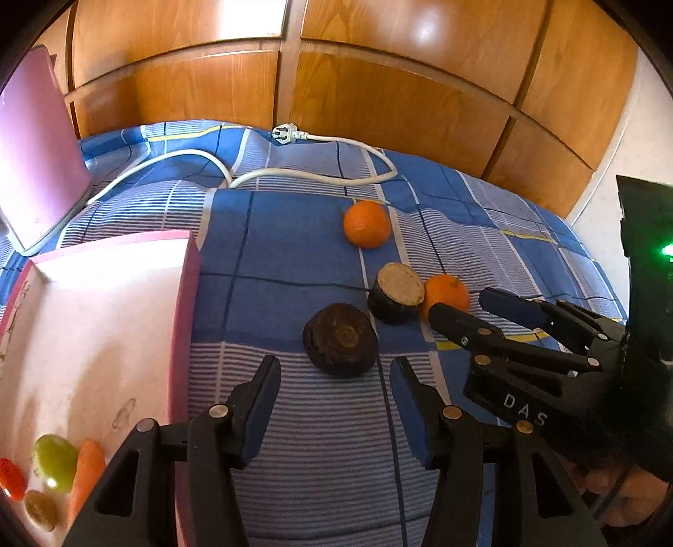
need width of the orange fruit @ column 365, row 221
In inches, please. 1.5in
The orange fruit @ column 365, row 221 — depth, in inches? 7.5in
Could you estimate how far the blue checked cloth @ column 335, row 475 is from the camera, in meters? 0.104m
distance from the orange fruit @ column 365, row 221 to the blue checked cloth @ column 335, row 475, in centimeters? 17.0cm
